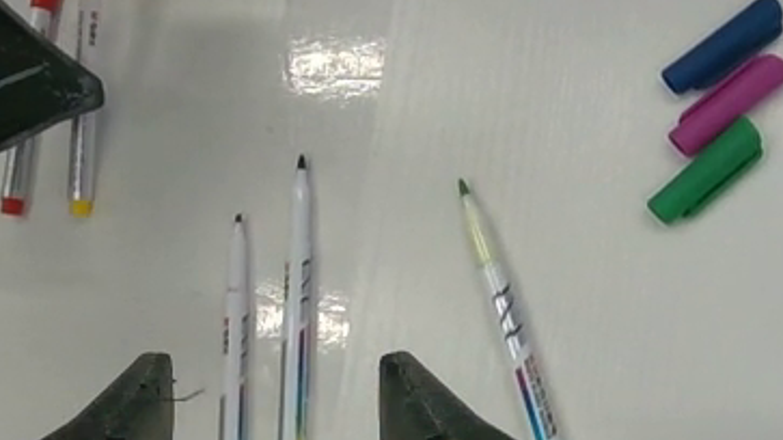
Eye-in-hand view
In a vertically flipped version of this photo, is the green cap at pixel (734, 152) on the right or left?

Right.

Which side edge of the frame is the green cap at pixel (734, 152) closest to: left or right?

Right.

